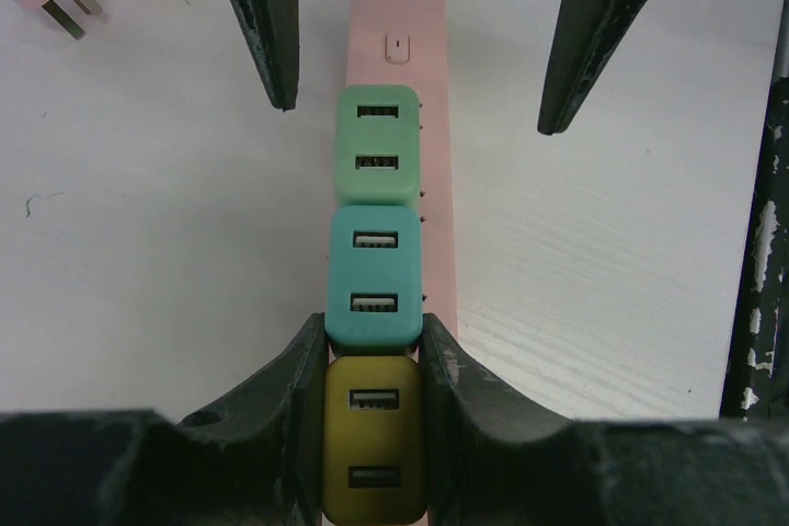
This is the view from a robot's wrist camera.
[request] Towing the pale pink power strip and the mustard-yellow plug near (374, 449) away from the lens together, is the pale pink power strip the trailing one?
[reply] No.
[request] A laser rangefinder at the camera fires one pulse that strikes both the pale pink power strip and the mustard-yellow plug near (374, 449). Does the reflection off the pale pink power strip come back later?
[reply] Yes.
